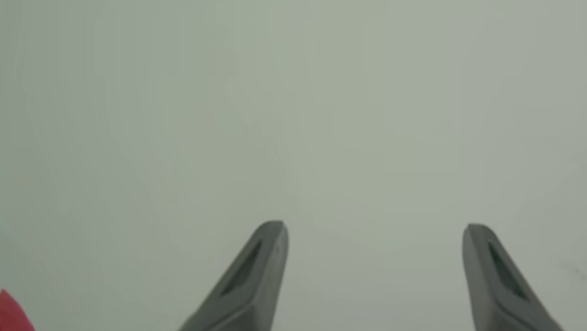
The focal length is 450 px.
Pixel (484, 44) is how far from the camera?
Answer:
0.531 m
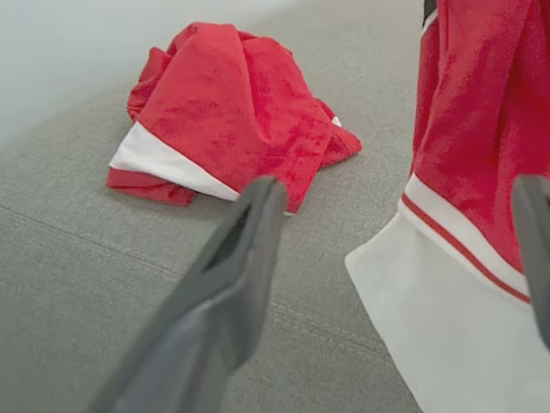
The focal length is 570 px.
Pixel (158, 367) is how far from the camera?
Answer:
0.074 m
